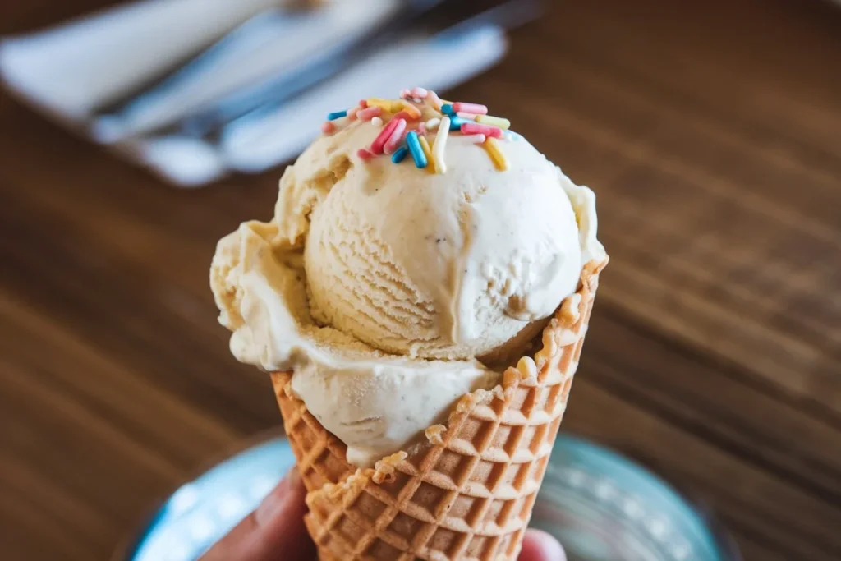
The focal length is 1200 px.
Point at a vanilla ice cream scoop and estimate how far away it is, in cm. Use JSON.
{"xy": [403, 269], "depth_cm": 20.4}
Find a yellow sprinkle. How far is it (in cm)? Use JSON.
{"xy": [441, 145], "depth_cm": 20.6}
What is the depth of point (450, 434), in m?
0.206
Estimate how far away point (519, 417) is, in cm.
21.3
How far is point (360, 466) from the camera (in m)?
0.212
